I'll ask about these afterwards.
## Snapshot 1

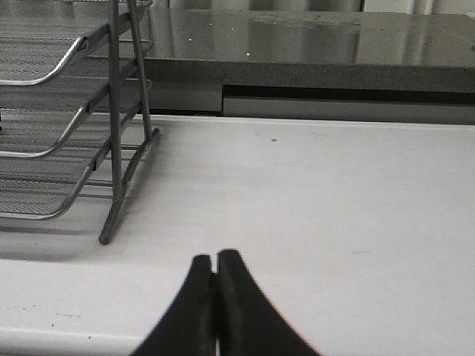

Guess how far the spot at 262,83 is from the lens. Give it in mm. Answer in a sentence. In camera coordinates, the spot at 262,83 has a depth of 713 millimetres.
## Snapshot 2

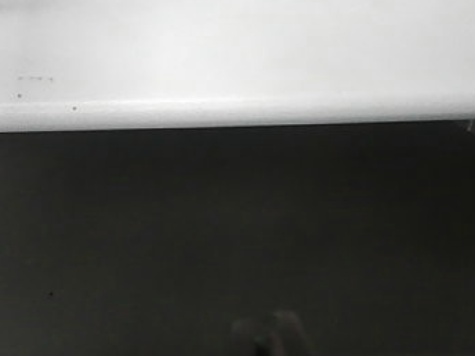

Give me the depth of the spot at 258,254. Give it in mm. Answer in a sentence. The z-distance from the camera to the spot at 258,254 is 1087 millimetres.
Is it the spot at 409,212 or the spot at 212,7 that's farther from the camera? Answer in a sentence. Of the spot at 409,212 and the spot at 212,7, the more distant from the viewpoint is the spot at 409,212.
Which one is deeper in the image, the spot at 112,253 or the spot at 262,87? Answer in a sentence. Looking at the spot at 262,87 and the spot at 112,253, the one further back is the spot at 112,253.
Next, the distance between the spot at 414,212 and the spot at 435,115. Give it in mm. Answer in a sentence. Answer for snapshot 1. The distance from the spot at 414,212 to the spot at 435,115 is 293 millimetres.
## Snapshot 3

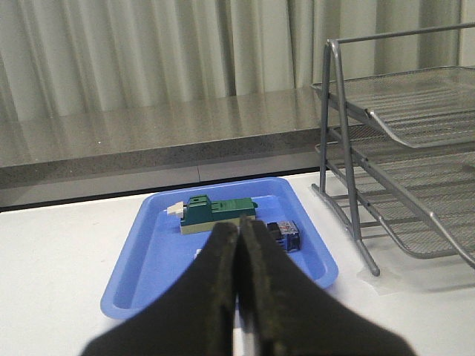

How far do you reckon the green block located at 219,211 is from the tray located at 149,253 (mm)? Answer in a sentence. Measured point to point, the green block located at 219,211 and the tray located at 149,253 are 119 millimetres apart.
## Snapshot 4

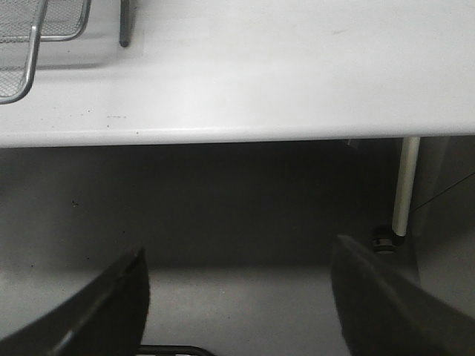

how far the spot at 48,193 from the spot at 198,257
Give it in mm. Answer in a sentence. Taking depth into account, the spot at 48,193 and the spot at 198,257 are 509 millimetres apart.
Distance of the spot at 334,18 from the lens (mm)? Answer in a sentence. The camera's distance to the spot at 334,18 comes out to 423 millimetres.
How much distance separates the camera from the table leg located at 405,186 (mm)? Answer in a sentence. From the viewpoint of this photo, the table leg located at 405,186 is 876 millimetres away.
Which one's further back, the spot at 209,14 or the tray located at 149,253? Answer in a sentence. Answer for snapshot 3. When the spot at 209,14 and the tray located at 149,253 are compared by camera distance, the farther is the spot at 209,14.
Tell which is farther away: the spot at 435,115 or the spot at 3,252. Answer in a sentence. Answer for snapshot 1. Out of the spot at 435,115 and the spot at 3,252, the one further from the camera is the spot at 435,115.
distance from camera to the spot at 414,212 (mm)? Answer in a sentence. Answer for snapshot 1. The camera is separated from the spot at 414,212 by 509 millimetres.
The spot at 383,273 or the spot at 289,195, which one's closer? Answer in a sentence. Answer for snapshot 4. In the depth comparison of the spot at 289,195 and the spot at 383,273, the closer one is the spot at 383,273.
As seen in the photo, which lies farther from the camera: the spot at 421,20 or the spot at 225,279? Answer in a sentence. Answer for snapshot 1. Comparing how far the spot at 421,20 and the spot at 225,279 are from the camera, the farther is the spot at 421,20.
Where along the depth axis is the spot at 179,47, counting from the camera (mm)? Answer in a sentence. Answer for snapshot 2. The distance between the lens and the spot at 179,47 is 392 millimetres.
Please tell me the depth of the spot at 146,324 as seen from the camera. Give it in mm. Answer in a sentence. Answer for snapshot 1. The depth at the spot at 146,324 is 351 millimetres.
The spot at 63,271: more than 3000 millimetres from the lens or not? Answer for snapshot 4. no
